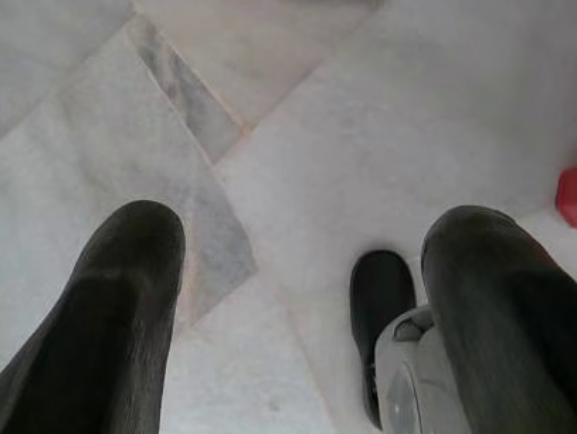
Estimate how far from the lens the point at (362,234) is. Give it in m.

~0.644 m

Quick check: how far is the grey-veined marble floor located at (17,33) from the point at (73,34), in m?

~0.072 m

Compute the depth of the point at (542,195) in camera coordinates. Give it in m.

~0.633 m

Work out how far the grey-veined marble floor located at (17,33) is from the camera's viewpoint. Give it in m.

~0.681 m

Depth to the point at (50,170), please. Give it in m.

~0.678 m

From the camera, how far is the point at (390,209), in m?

~0.643 m

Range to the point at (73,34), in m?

~0.674 m

